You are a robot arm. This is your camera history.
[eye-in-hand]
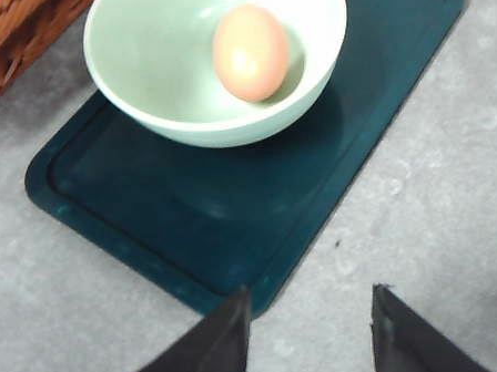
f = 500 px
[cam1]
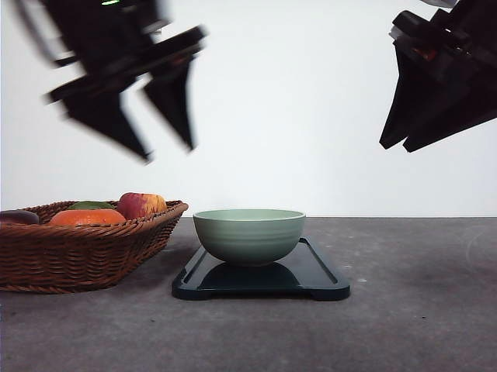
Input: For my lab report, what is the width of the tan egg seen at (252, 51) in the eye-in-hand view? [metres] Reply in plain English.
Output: Just about 0.042 m.
